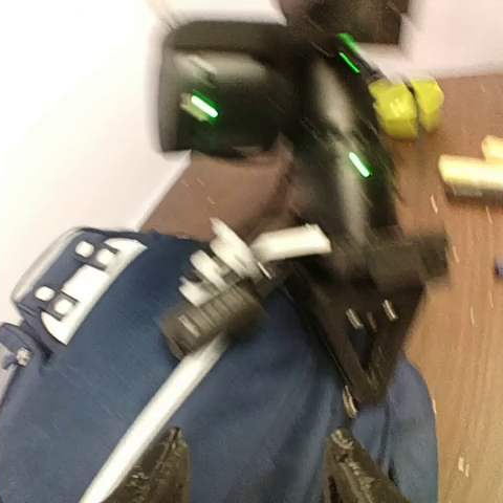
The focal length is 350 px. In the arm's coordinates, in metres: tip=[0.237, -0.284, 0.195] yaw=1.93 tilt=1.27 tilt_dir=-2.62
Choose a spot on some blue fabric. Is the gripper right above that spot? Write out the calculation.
Blue fabric: pixel (258, 421)
Where the gripper would land: (374, 498)
Error right in the picture ≈ -0.031 m
Error up in the picture ≈ 0.034 m
Picture right, in the arm's axes = (cos(yaw), sin(yaw)) = (cos(1.93), sin(1.93)) = (-0.352, 0.936)
Picture up, in the arm's axes = (-sin(yaw), cos(yaw)) = (-0.936, -0.352)
Move = error right × picture right + error up × picture up = -0.031 × (-0.352, 0.936) + 0.034 × (-0.936, -0.352) = (-0.021, -0.041) m
New position = tip + move = (0.237, -0.284) + (-0.021, -0.041) = (0.216, -0.325) m
Distance to move = √((-0.021)² + (-0.041)²) = 0.046 m
Lined up (within 0.02 m)? 0.046 ≥ 0.02, so no
